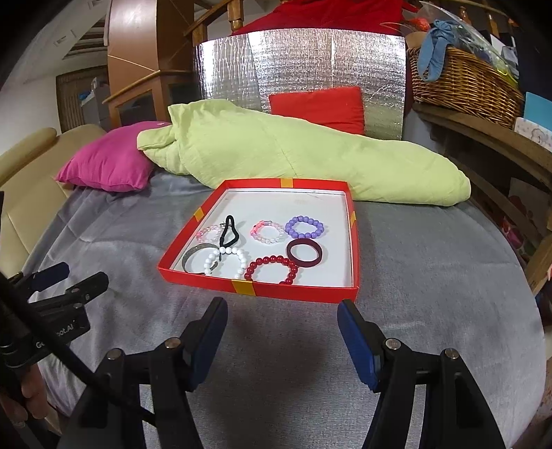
I want to know how far pixel 302,407 is from the camera. No need to be exact. 13 cm
Give me the difference in range between pixel 170,334 and pixel 183,369, the first being farther. No need to be exact. 14 cm
pixel 356,324 vs pixel 366,381, which is further away pixel 356,324
Quick one: depth of pixel 426,168? No need to be exact. 36 cm
How far apart, point to point, are pixel 243,344 and pixel 426,168? No need to be exact. 46 cm
Check: pixel 243,344 nearer than 50 cm to camera? True or false? true
